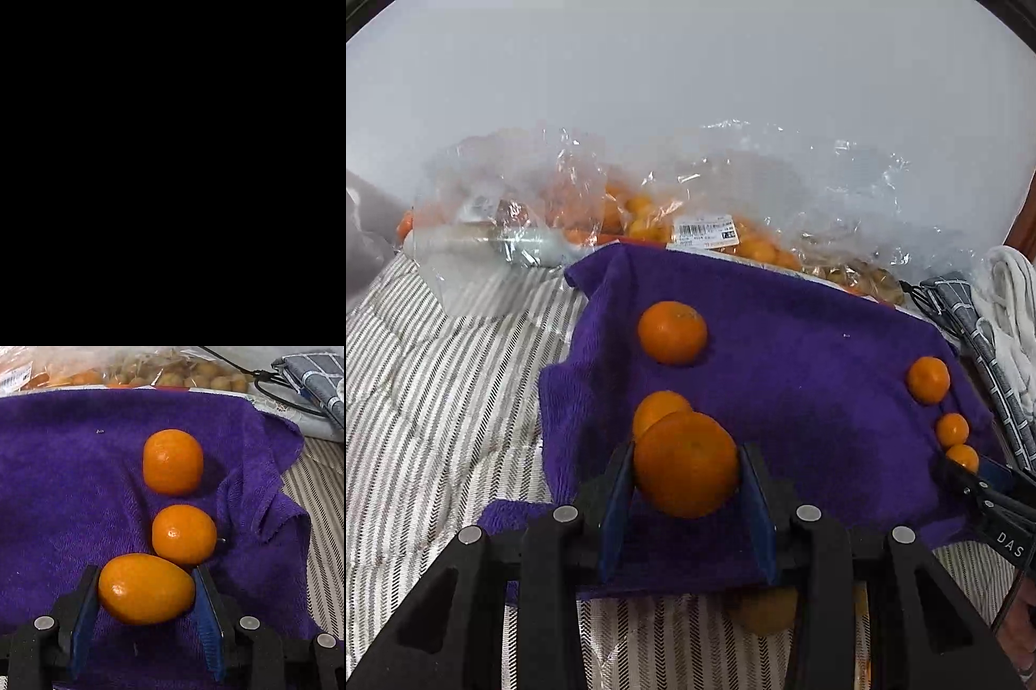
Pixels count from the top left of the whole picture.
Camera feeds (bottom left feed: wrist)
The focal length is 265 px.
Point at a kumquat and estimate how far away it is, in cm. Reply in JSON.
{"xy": [145, 588], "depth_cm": 9.9}
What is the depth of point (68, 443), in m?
0.21
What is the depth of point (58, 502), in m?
0.17
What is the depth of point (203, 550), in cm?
12.4
